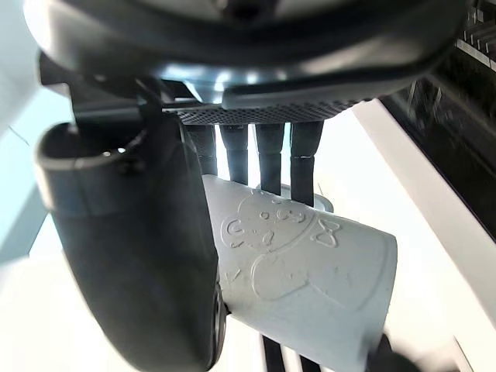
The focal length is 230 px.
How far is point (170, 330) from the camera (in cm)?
6.0
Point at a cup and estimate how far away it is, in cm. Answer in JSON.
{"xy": [310, 279], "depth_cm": 8.4}
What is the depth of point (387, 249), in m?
0.09
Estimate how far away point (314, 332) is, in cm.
7.9
